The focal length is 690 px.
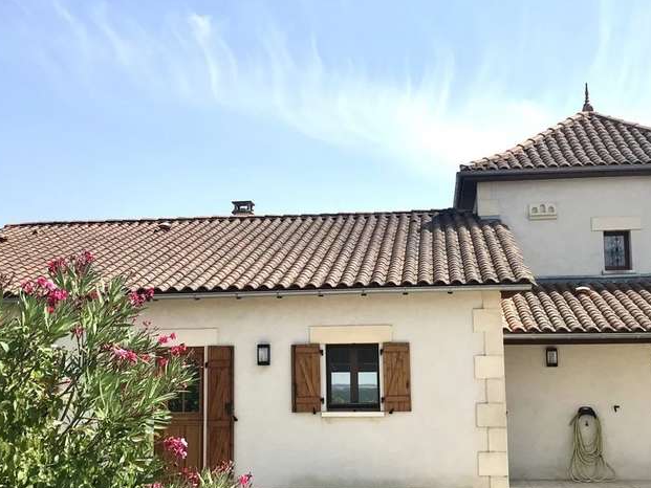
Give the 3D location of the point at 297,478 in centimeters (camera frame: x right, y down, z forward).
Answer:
(-39, 327, 950)

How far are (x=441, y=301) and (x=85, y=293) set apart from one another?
20.5 feet

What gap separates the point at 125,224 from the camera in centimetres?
1515

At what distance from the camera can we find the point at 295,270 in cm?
1049

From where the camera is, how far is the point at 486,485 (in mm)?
9176

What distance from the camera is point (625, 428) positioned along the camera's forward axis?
11.5m

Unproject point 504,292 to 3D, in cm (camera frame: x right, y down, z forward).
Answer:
(293, 81, 1130)

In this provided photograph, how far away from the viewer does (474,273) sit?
9643mm

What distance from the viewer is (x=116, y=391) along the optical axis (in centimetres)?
391

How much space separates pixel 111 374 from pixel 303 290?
5892mm

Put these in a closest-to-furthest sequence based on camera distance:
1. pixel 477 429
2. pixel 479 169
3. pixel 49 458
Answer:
pixel 49 458
pixel 477 429
pixel 479 169

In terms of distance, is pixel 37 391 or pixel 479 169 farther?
pixel 479 169

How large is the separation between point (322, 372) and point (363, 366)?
0.60 meters

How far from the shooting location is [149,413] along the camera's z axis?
4119 mm

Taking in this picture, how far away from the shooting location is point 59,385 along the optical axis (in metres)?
3.95

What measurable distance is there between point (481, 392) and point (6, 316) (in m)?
6.86

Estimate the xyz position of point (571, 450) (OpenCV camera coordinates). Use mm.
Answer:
(4127, 3472, 11421)

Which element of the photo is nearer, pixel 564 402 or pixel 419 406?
pixel 419 406

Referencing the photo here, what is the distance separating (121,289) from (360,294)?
581cm

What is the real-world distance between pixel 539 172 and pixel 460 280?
485cm

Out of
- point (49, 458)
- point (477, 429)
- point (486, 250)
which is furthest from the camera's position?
point (486, 250)

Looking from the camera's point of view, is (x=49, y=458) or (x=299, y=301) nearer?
(x=49, y=458)

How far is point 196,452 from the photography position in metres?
9.70
